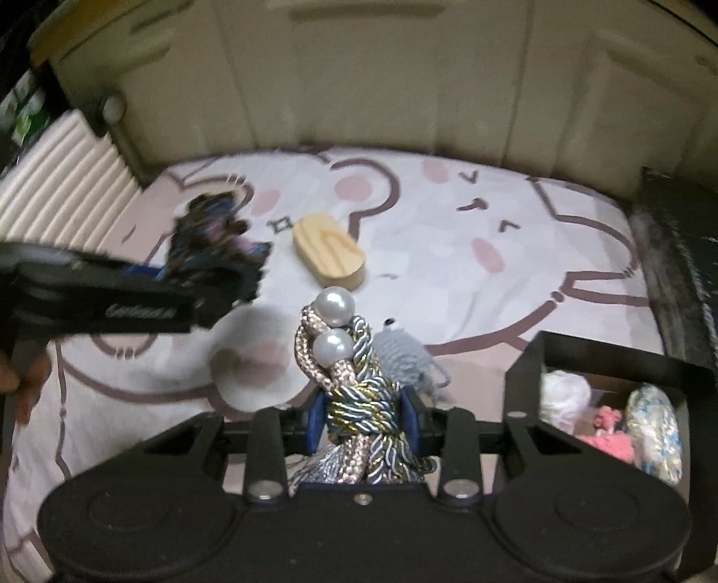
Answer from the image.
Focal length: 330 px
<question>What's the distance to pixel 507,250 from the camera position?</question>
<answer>Close to 32cm.</answer>
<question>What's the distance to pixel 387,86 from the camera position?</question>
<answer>Close to 33cm.</answer>
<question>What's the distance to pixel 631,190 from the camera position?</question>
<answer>Close to 33cm.</answer>
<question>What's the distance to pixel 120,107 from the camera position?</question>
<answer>Close to 34cm.</answer>
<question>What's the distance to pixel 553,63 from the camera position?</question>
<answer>Close to 24cm.</answer>
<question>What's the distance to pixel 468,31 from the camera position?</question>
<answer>Close to 24cm.</answer>
